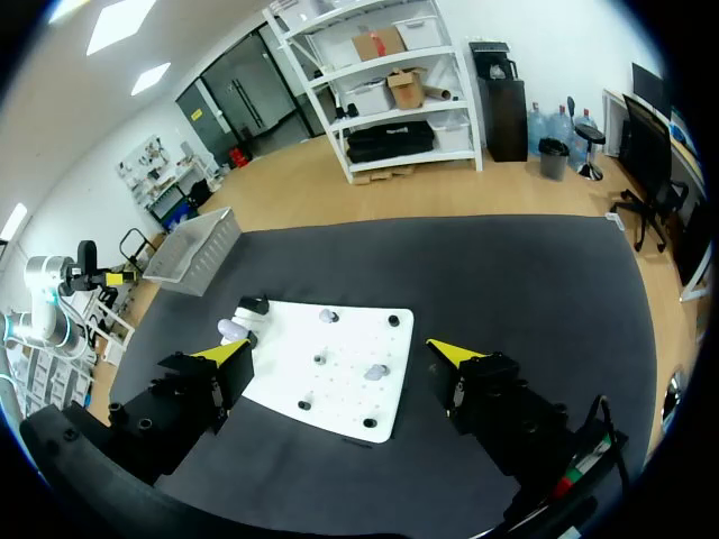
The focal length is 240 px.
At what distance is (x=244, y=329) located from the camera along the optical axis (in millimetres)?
310

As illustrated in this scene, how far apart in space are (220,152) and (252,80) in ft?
5.66

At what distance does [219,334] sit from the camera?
37.8cm

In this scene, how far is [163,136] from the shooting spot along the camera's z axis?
296.7 cm

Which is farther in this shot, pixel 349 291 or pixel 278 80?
pixel 278 80

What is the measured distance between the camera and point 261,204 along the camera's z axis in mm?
2522

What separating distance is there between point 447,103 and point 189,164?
4.34 meters

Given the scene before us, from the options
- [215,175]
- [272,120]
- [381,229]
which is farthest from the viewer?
[215,175]

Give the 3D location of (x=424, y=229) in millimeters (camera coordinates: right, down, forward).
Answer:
(124, -51, 364)

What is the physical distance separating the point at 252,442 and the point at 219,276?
1.260 feet

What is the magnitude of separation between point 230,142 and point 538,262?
5.04 metres

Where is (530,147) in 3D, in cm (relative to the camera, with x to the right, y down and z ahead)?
(160.8, -99.5, 142.0)

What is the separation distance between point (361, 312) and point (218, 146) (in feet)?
16.79

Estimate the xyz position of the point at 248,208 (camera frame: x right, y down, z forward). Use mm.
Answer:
(-1154, -638, 2621)

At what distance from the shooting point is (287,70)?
2746 mm

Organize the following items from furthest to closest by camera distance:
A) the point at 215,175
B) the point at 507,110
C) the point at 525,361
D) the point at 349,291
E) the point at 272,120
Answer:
the point at 215,175 → the point at 272,120 → the point at 507,110 → the point at 349,291 → the point at 525,361

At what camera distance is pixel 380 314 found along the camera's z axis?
290 mm

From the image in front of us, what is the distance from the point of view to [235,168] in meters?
4.46

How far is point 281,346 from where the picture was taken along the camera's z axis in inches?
12.21

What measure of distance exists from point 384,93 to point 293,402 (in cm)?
179.1

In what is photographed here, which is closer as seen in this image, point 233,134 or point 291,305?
point 291,305

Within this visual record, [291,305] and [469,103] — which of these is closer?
[291,305]

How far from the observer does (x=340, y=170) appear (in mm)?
2364
